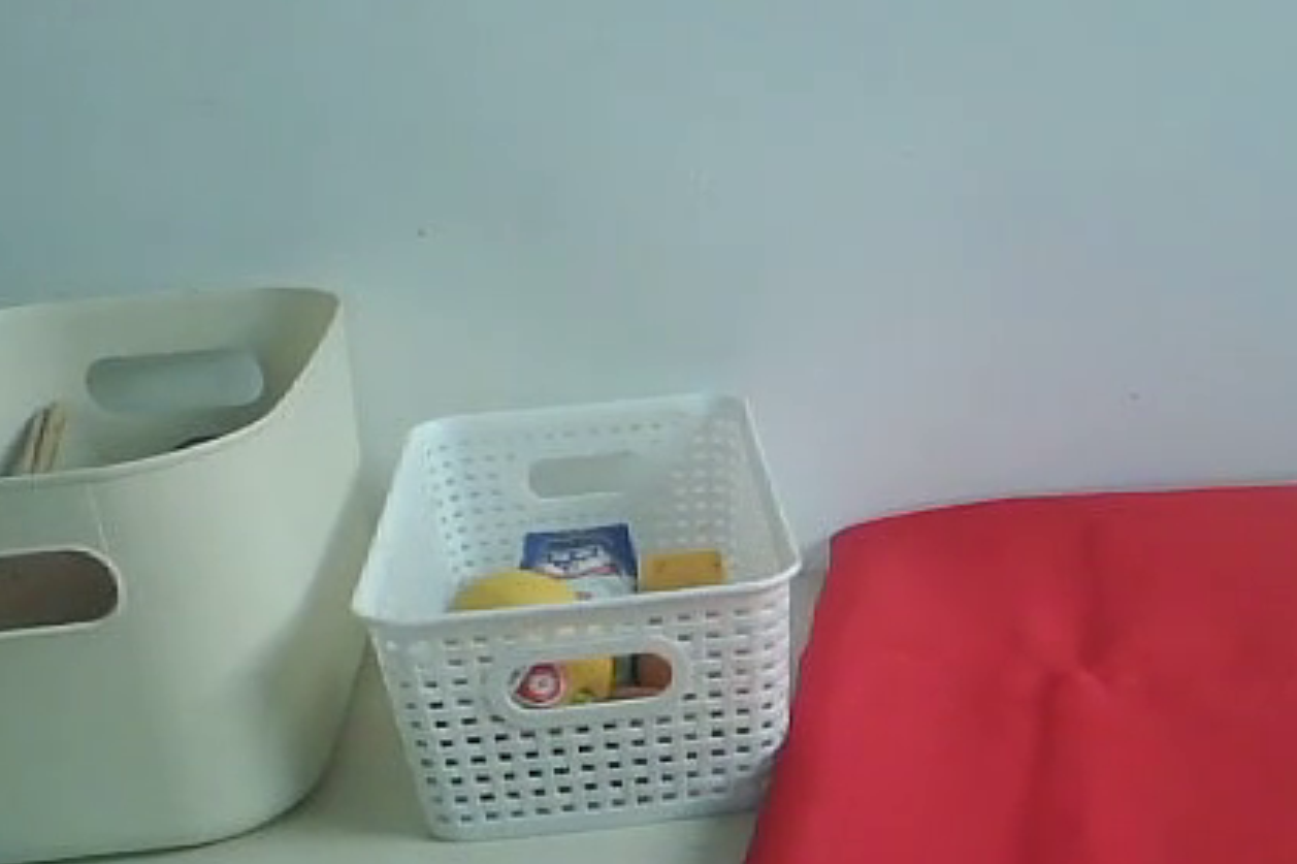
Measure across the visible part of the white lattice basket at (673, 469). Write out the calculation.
Actual size: about 13.2 cm
Edges: (372, 636), (788, 599)
Size in the image = sqrt((788 - 372)^2 + (636 - 599)^2) = 418 px
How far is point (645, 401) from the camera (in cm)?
66.2
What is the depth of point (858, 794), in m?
0.504
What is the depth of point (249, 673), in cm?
51.2
